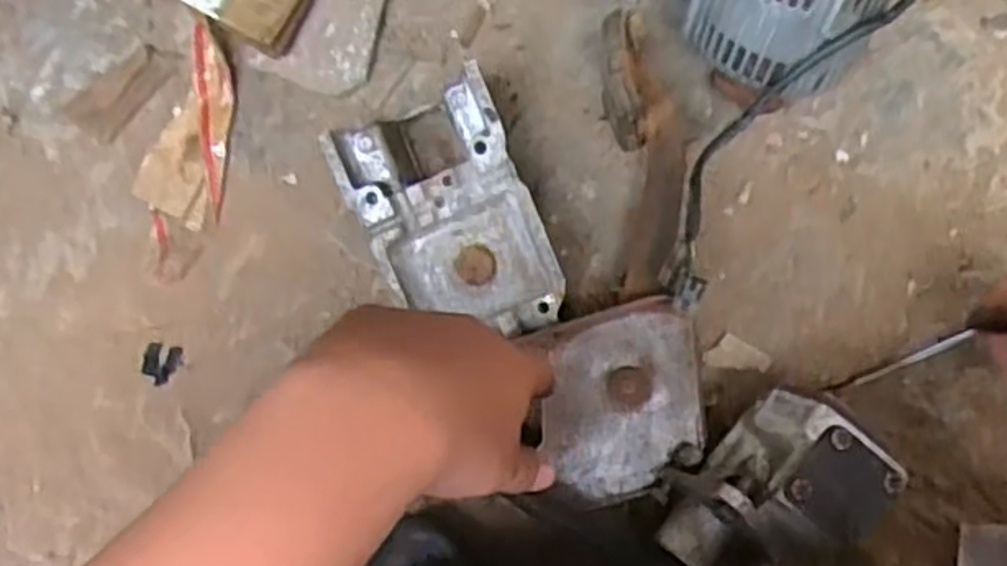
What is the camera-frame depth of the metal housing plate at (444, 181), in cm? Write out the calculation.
Edge pixels: (447, 87), (548, 325)
Real size across the line of sight ≈ 20.4 cm
Apparent size = √((548 - 447)² + (325 - 87)²) = 259 px
Focal length ≈ 930 px
Depth = focal length · real size / apparent size = 930 · 20.4 / 259 = 73.3 cm
